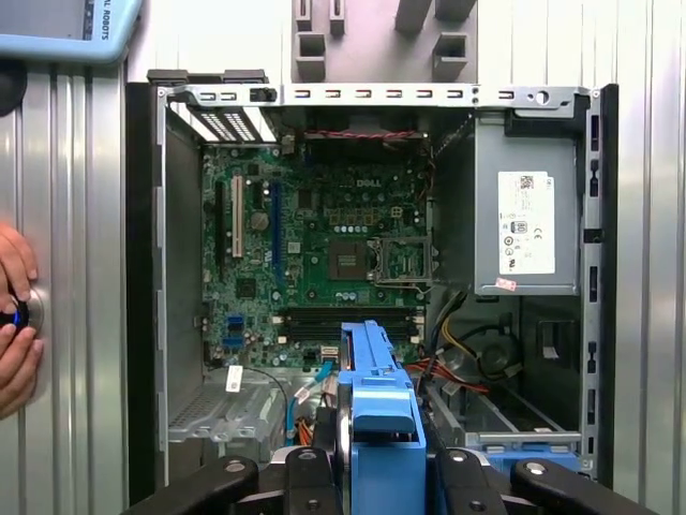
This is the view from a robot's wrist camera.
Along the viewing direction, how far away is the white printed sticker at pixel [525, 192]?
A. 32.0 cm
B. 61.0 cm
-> A. 32.0 cm
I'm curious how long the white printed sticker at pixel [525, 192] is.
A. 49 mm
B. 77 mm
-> B. 77 mm
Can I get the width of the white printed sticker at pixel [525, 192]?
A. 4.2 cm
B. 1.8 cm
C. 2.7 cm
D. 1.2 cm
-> A. 4.2 cm
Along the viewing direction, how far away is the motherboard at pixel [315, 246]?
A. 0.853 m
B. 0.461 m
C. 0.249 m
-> B. 0.461 m
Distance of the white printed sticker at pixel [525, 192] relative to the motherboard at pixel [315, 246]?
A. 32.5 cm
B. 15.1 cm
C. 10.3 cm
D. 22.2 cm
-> D. 22.2 cm
